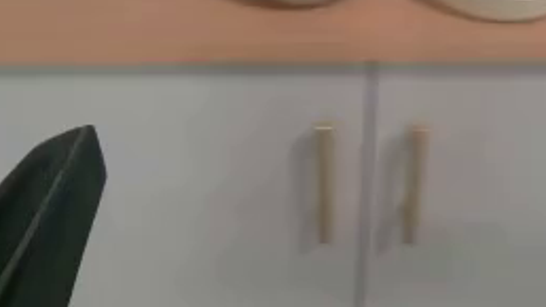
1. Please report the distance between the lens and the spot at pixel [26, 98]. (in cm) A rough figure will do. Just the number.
56
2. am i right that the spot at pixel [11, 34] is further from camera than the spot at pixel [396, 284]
no
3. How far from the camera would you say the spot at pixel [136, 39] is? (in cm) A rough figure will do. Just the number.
51
